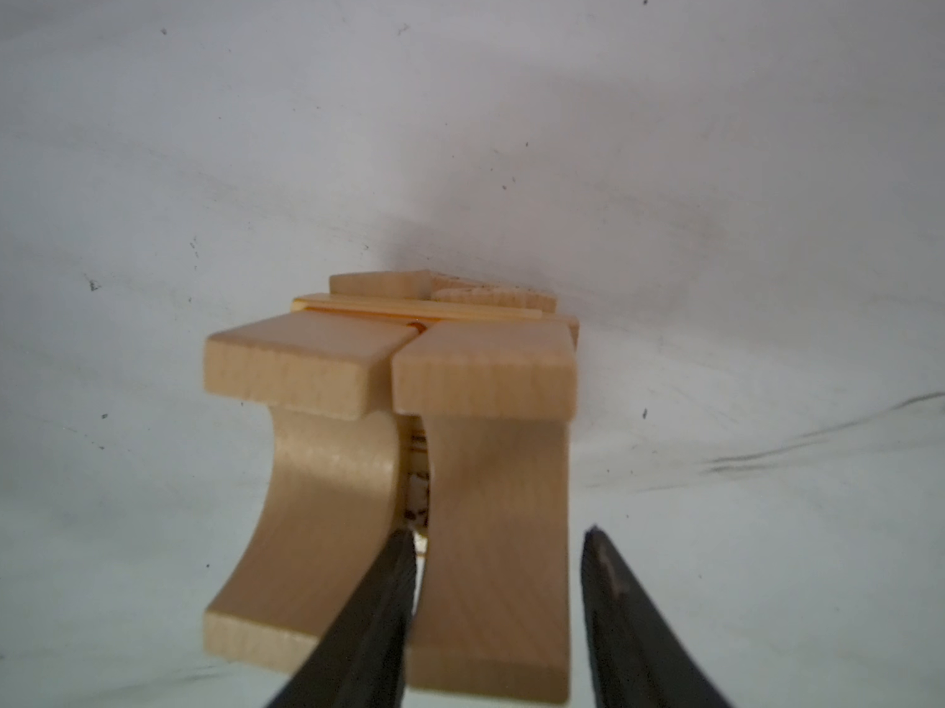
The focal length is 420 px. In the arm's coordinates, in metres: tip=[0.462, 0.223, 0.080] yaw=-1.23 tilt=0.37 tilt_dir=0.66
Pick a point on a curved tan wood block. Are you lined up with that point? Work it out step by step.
Curved tan wood block: pixel (487, 644)
Spot straight below the gripper: (490, 553)
Gap right in the picture ≈ 0.003 m
Gap up in the picture ≈ 0.002 m
Picture right, in the arm's axes = (cos(yaw), sin(yaw)) = (cos(-1.23), sin(-1.23)) = (0.334, -0.942)
Picture up, in the arm's axes = (-sin(yaw), cos(yaw)) = (0.942, 0.334)
Move = gap right × picture right + gap up × picture up = 0.003 × (0.334, -0.942) + 0.002 × (0.942, 0.334) = (0.003, -0.002) m
Goal = tip + move = (0.462, 0.223) + (0.003, -0.002) = (0.465, 0.221) m
Distance to move = √(0.003² + (-0.002)²) = 0.004 m
Lined up (within 0.02 m)? 0.004 < 0.02, so yes
